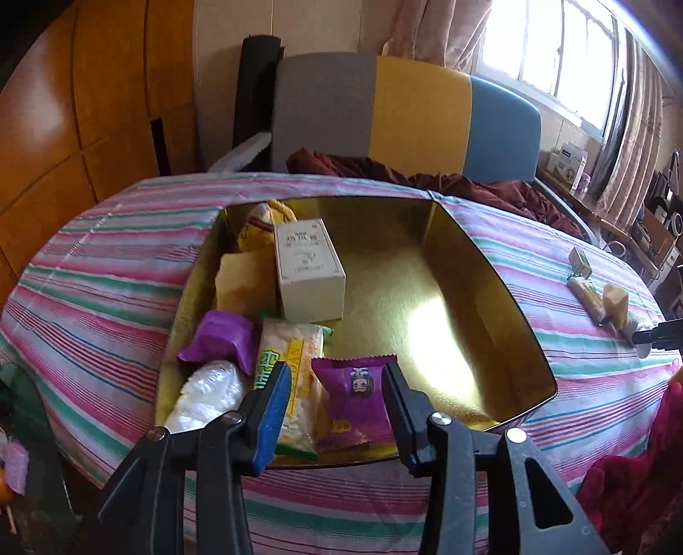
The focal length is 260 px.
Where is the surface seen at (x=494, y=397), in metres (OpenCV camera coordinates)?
(0.140, 0.088, 0.188)

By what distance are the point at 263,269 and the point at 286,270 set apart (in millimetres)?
37

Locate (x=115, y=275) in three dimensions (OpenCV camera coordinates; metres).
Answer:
(-0.314, -0.031, 0.276)

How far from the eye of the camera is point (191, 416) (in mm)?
132

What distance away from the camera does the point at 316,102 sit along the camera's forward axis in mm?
786

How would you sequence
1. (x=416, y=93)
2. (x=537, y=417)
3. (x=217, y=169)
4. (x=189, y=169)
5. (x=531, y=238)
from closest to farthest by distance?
1. (x=537, y=417)
2. (x=531, y=238)
3. (x=217, y=169)
4. (x=416, y=93)
5. (x=189, y=169)

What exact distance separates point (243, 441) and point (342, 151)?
1015mm

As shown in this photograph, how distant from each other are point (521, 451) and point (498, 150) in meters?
1.156

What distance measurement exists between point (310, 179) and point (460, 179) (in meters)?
0.316

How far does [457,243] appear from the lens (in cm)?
27.6

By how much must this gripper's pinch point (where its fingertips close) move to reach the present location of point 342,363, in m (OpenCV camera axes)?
(0.004, 0.009, 0.037)

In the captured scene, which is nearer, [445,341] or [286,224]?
[445,341]

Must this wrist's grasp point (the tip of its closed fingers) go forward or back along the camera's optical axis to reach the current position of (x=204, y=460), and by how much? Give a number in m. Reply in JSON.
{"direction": "back", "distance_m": 0.077}

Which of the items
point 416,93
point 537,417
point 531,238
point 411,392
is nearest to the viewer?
point 411,392

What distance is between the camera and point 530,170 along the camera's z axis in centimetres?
81.9

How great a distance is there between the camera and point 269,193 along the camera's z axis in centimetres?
42.2

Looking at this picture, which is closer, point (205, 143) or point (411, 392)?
point (411, 392)

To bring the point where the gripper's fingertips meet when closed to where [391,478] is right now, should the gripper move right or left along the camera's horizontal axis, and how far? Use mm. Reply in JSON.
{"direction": "right", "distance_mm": 38}

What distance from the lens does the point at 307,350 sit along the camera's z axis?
186 mm

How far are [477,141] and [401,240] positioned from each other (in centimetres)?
84.7

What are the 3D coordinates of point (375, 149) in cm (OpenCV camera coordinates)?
(15.1, -55.9, 87.0)

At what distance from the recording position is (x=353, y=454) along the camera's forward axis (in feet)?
0.491

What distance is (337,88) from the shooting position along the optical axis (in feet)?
2.460

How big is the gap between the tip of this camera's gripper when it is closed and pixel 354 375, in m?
0.033

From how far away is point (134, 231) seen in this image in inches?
13.82

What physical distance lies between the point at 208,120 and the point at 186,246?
120.7 centimetres

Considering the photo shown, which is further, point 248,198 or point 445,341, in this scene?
point 248,198
